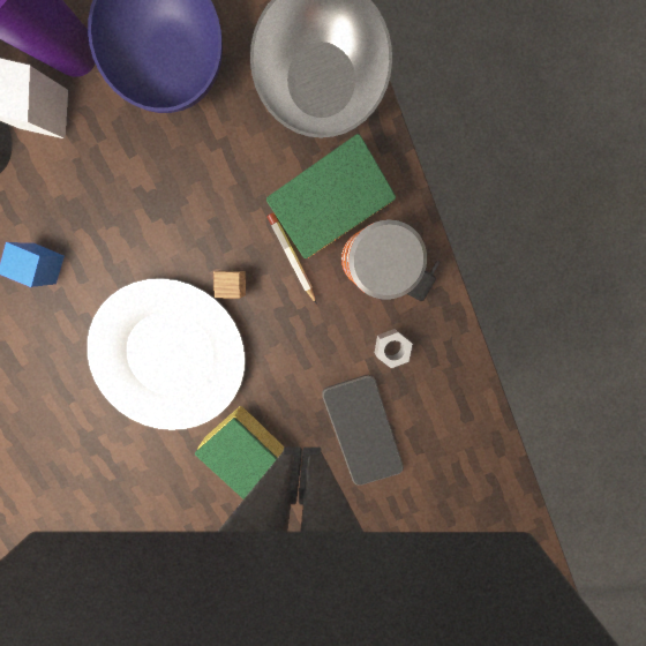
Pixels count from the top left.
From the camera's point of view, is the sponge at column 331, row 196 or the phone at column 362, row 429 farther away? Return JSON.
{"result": "phone"}
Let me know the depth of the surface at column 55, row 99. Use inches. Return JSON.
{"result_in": 14.1}
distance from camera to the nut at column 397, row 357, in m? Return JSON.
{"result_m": 0.418}
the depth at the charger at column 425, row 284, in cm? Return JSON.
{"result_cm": 38.9}
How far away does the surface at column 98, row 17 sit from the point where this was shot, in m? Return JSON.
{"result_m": 0.328}
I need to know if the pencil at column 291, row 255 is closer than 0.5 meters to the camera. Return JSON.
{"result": true}
